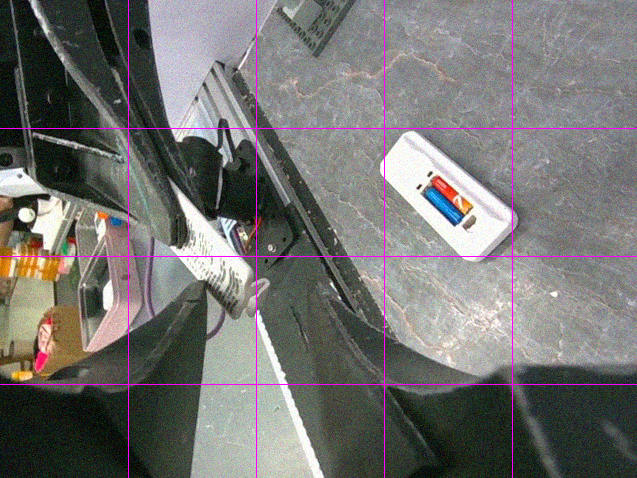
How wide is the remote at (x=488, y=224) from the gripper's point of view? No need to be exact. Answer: Around 5 centimeters, I'd say.
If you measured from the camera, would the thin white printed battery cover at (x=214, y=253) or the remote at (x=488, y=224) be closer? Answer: Looks like the thin white printed battery cover.
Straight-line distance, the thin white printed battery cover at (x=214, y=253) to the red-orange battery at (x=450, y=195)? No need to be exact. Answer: Roughly 27 centimeters.
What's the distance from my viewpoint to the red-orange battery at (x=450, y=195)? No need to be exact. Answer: 34 centimeters, roughly.
